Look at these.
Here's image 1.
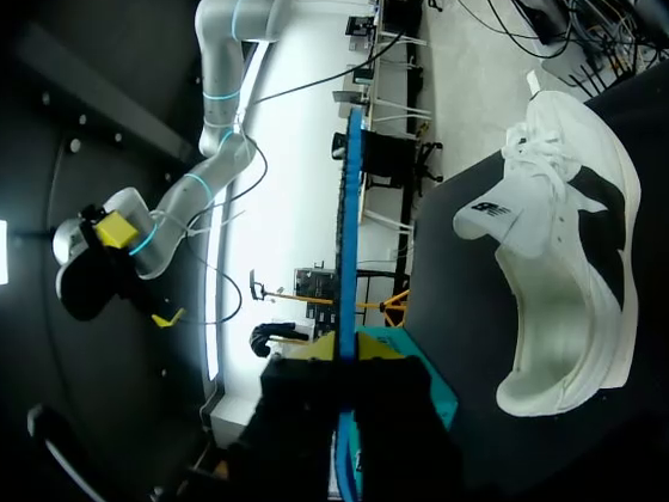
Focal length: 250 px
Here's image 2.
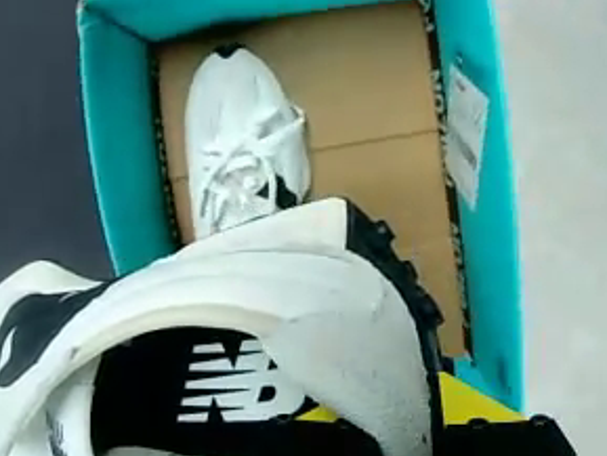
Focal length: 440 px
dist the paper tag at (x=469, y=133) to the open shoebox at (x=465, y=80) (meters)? 0.04
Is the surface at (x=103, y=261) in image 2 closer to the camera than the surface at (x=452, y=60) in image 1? Yes
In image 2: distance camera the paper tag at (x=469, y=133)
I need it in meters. 0.33
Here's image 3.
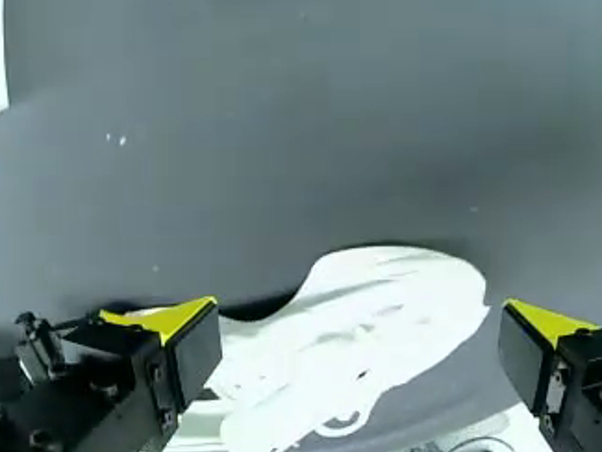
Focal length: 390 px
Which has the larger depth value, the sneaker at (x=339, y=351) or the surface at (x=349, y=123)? surface at (x=349, y=123)
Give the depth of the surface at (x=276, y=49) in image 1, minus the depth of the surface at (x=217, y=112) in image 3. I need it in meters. 2.73
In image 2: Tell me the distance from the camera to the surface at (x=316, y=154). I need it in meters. 0.43
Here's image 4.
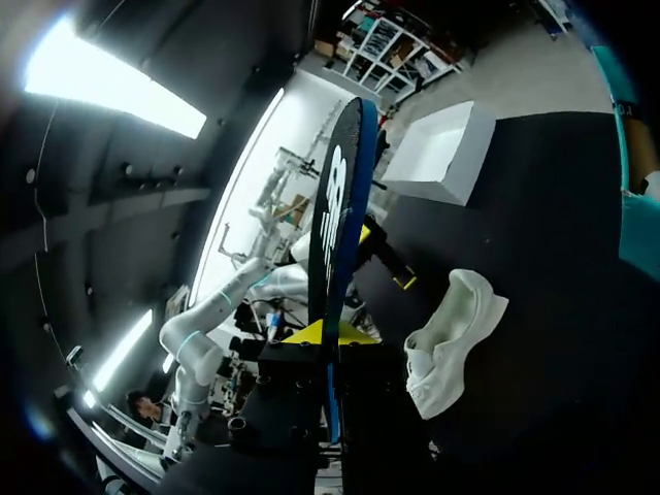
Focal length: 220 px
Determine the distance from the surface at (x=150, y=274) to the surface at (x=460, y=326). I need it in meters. 4.88
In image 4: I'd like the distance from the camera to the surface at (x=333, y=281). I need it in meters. 0.08
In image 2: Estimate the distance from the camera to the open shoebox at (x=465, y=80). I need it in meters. 0.32
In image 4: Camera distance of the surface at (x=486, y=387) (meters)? 0.22
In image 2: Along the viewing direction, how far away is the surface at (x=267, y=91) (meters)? 0.36
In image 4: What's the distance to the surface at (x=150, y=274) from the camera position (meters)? 3.24
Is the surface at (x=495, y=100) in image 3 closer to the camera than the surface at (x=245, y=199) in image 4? Yes
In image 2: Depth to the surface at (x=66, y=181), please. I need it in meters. 0.44
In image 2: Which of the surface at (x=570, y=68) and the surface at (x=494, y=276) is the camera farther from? surface at (x=570, y=68)
